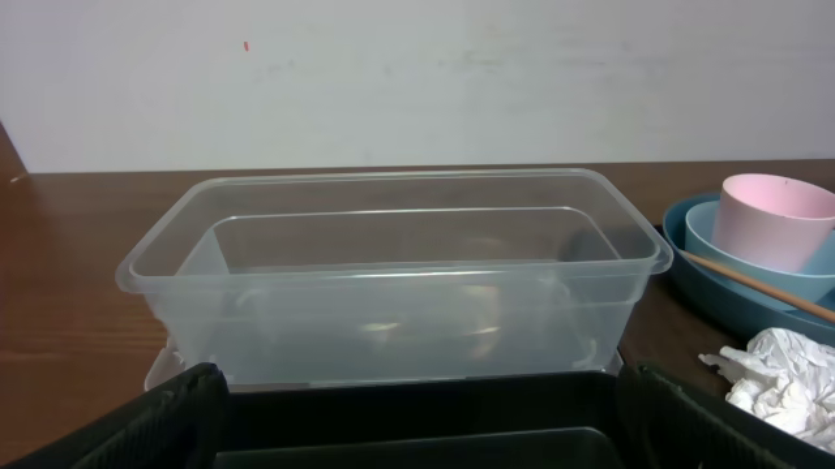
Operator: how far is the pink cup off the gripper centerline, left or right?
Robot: Right: 9.9 inches.
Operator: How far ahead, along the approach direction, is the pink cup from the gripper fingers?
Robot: ~8.0 inches.
